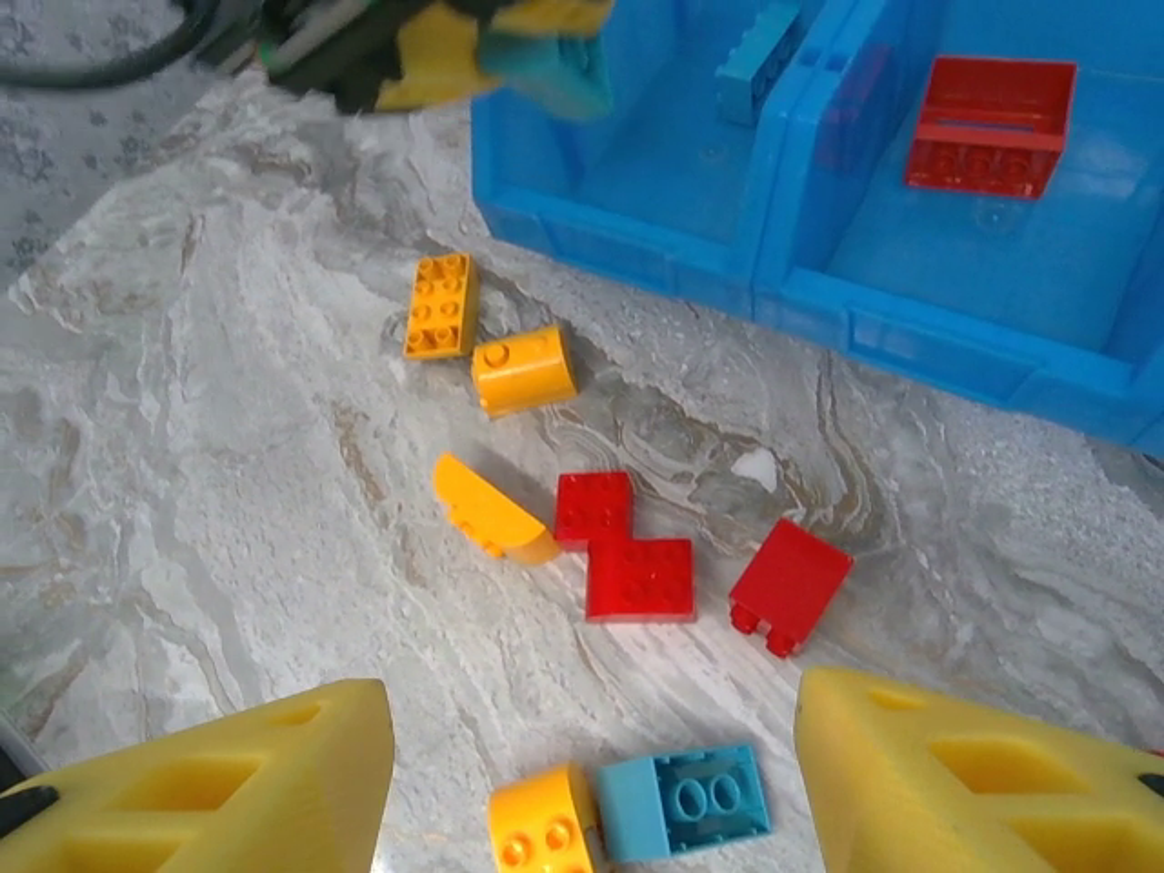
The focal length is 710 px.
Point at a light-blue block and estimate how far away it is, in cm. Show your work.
Pixel: (673, 804)
Edge pixels: (600, 818), (761, 786)
Size in the image = sqrt((761 - 600)**2 + (818 - 786)**2) = 164 px
Actual size ~ 6.0 cm
Depth = focal length * actual size / size in the image = 710 * 6.0 / 164 = 26.0 cm
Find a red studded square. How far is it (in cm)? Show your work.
Pixel: (641, 582)
Edge pixels: (588, 582), (692, 582)
Size in the image = 692 - 588 = 104 px
Actual size ~ 4.4 cm
Depth = focal length * actual size / size in the image = 710 * 4.4 / 104 = 30.0 cm
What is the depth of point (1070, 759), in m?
0.065
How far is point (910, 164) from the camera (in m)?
0.355
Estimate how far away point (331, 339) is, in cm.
41.2
